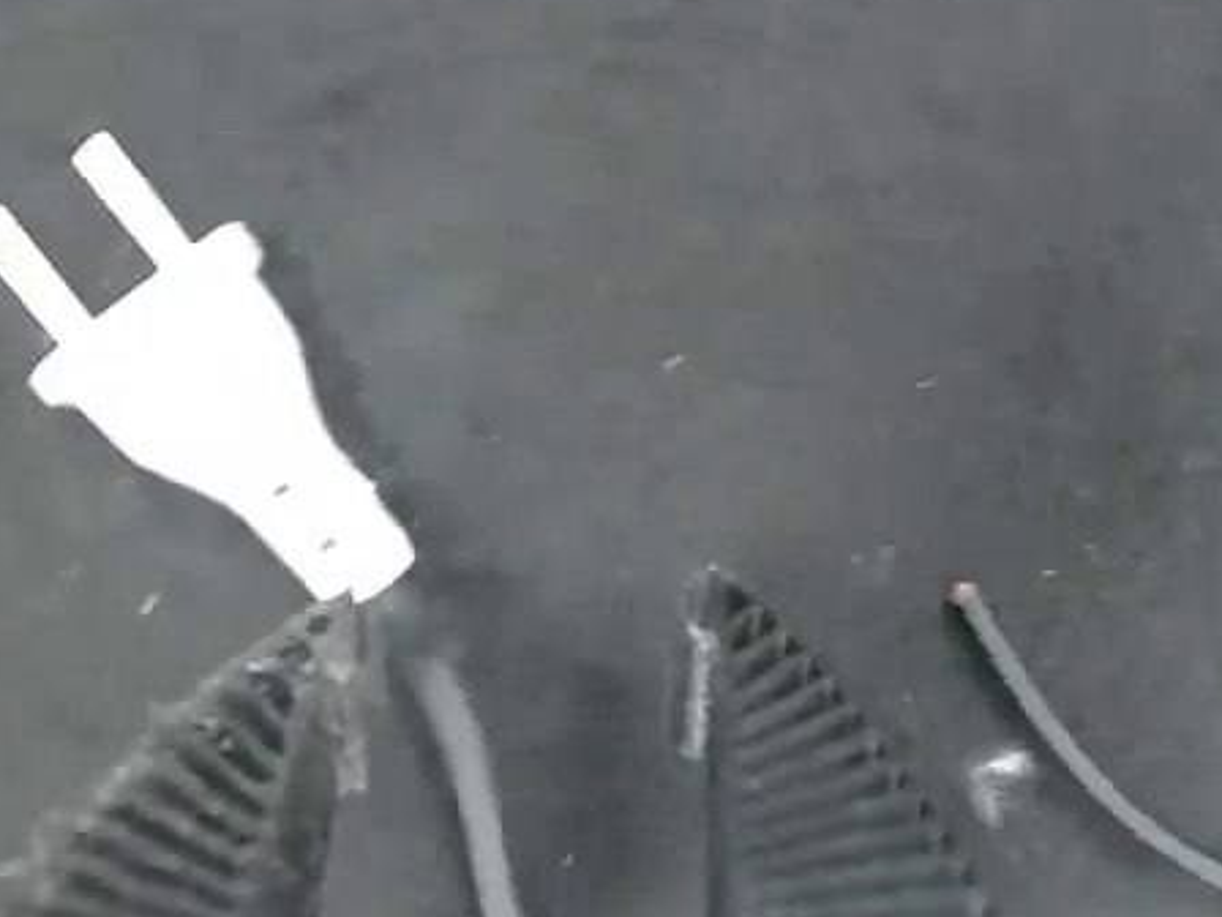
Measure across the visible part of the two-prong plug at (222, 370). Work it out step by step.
True size ≈ 2.3 cm
Edge pixels: (101, 433), (295, 334)
Size in pixels = √((295 - 101)² + (433 - 334)²) = 218 px
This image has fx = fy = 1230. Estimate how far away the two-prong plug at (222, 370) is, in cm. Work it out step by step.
Distance = focal length × true size / size in pixels = 1230 × 2.3 / 218 = 13.0 cm
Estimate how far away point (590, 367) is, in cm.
14.1
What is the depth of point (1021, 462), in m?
0.15
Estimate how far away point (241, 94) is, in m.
0.13
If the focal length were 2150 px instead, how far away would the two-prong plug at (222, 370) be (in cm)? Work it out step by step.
Distance = focal length × true size / size in pixels = 2150 × 2.3 / 218 = 22.7 cm
